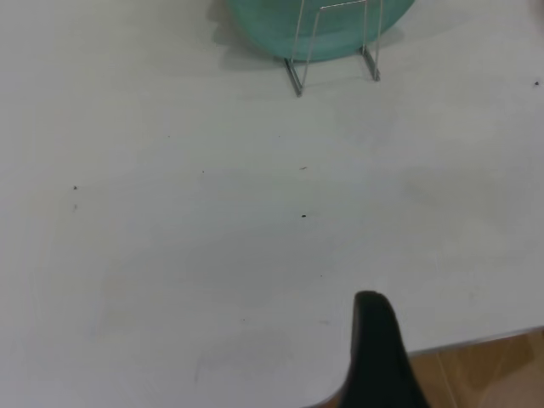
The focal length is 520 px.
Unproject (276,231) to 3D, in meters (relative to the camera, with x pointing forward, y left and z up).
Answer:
(0.467, 0.001, -0.019)

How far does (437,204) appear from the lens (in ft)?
1.566

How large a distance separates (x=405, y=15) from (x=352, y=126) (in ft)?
0.540

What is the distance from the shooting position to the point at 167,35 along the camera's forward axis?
0.576 m

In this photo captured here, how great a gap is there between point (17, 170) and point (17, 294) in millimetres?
126

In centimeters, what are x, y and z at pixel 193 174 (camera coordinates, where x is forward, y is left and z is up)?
(49.6, 8.1, 3.4)

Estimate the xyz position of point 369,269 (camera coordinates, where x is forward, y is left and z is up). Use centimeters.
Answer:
(45.0, -7.9, -5.1)

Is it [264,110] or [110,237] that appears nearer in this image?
[110,237]

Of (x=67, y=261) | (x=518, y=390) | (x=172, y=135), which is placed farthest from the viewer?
(x=172, y=135)

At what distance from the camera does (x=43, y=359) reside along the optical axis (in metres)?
0.419

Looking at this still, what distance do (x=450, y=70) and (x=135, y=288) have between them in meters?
0.384

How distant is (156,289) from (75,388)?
0.096 m

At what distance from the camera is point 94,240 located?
465mm

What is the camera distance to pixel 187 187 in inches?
19.27

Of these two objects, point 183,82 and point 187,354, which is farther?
point 183,82

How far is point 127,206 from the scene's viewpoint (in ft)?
1.577

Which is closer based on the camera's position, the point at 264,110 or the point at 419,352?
the point at 419,352

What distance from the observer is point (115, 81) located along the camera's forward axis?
1.797 ft

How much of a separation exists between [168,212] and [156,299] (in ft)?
0.269

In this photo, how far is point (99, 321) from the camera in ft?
1.418

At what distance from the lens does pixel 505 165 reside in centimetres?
49.5

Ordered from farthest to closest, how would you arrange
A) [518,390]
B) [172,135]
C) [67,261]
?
[172,135], [67,261], [518,390]

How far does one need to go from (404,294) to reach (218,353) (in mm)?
161
